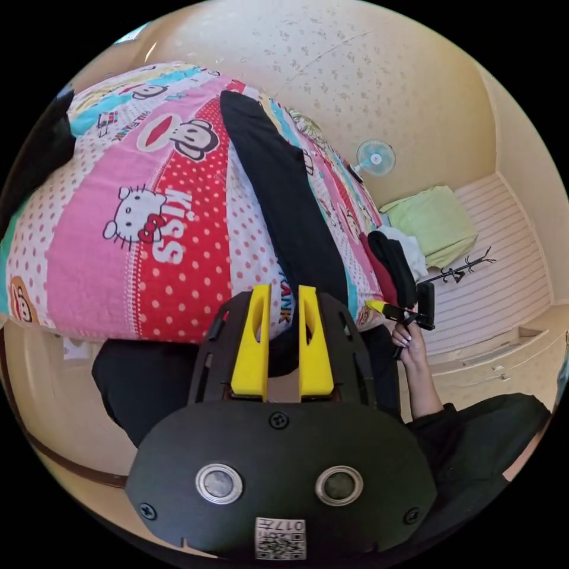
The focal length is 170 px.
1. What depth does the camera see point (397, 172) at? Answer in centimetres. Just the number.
142.6
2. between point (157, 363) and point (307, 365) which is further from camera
point (157, 363)
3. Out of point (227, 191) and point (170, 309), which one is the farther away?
point (227, 191)
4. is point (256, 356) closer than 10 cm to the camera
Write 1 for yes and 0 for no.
1
